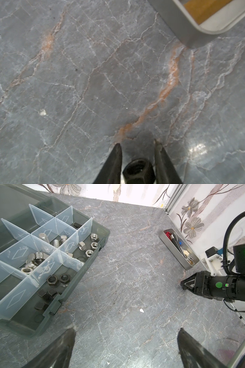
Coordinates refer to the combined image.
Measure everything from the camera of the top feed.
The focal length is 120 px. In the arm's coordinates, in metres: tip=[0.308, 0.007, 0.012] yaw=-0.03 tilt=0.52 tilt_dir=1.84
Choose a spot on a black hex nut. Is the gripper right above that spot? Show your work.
Black hex nut: pixel (139, 174)
Going straight down, the gripper lands at: (137, 147)
Error right in the picture: about 0.003 m
Error up in the picture: about -0.010 m
Picture right, in the arm's axes = (cos(yaw), sin(yaw)) = (cos(-0.03), sin(-0.03)) = (1.000, -0.030)
Picture up, in the arm's axes = (-sin(yaw), cos(yaw)) = (0.030, 1.000)
Move = error right * picture right + error up * picture up = 0.003 * (1.000, -0.030) + (-0.010) * (0.030, 1.000) = (0.003, -0.010) m
Target = tip + move = (0.308, 0.007) + (0.003, -0.010) = (0.311, -0.003) m
Distance to move = sqrt(0.003^2 + (-0.010)^2) = 0.010 m
Lined up (within 0.02 m)? 0.010 < 0.02, so yes
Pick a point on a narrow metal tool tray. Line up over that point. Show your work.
Narrow metal tool tray: pixel (176, 14)
Going straight down, the gripper lands at: (137, 147)
Error right in the picture: about 0.027 m
Error up in the picture: about 0.088 m
Picture right, in the arm's axes = (cos(yaw), sin(yaw)) = (cos(-0.03), sin(-0.03)) = (1.000, -0.030)
Picture up, in the arm's axes = (-sin(yaw), cos(yaw)) = (0.030, 1.000)
Move = error right * picture right + error up * picture up = 0.027 * (1.000, -0.030) + 0.088 * (0.030, 1.000) = (0.030, 0.087) m
Target = tip + move = (0.308, 0.007) + (0.030, 0.087) = (0.338, 0.094) m
Distance to move = sqrt(0.030^2 + 0.087^2) = 0.092 m
Lined up already (within 0.02 m)? 0.092 >= 0.02, so no
